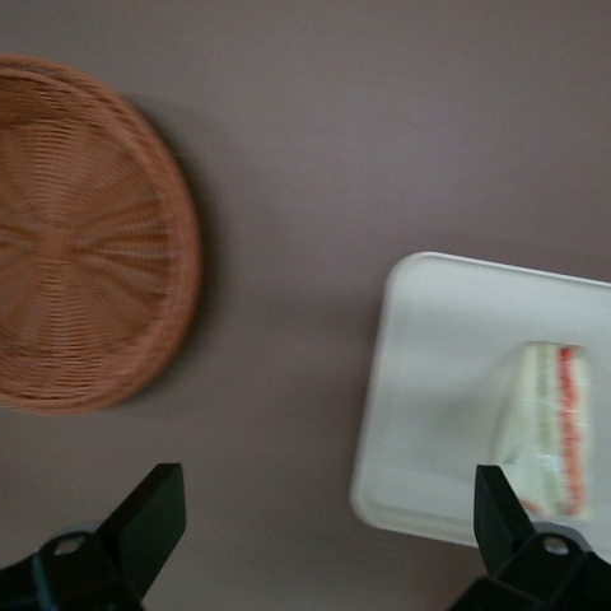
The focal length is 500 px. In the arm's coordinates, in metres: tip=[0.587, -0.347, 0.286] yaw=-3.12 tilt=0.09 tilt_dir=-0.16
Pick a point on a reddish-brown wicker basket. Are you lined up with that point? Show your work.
Reddish-brown wicker basket: at (79, 238)
Where the gripper would land: (383, 324)
Gap right in the picture ≈ -0.275 m
Gap up in the picture ≈ 0.079 m
Picture right, in the arm's axes = (cos(yaw), sin(yaw)) = (cos(-3.12), sin(-3.12)) = (-1.000, -0.022)
Picture up, in the arm's axes = (-sin(yaw), cos(yaw)) = (0.022, -1.000)
Move = gap right * picture right + gap up * picture up = -0.275 * (-1.000, -0.022) + 0.079 * (0.022, -1.000) = (0.277, -0.073) m
New position = tip + move = (0.587, -0.347) + (0.277, -0.073) = (0.864, -0.420) m
Length of the move = sqrt(0.277^2 + (-0.073)^2) = 0.286 m
Lined up (within 0.02 m)? 0.286 >= 0.02, so no
